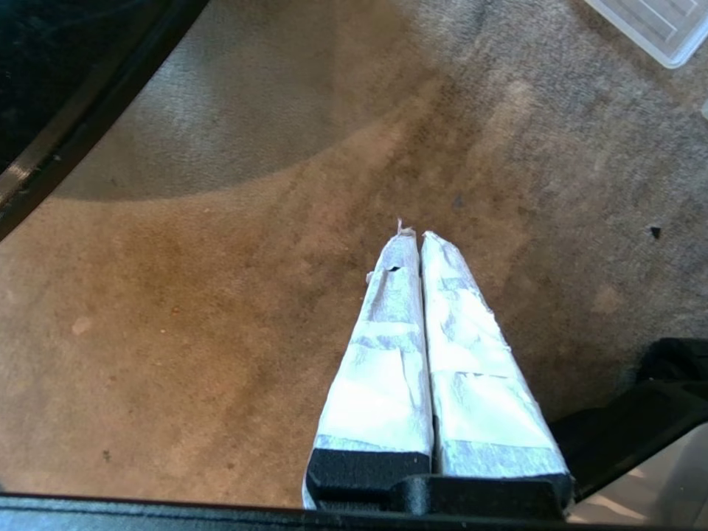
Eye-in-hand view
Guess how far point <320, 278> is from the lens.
587 millimetres
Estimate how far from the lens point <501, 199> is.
564 millimetres
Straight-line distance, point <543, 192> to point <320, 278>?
285 millimetres
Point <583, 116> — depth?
547 millimetres
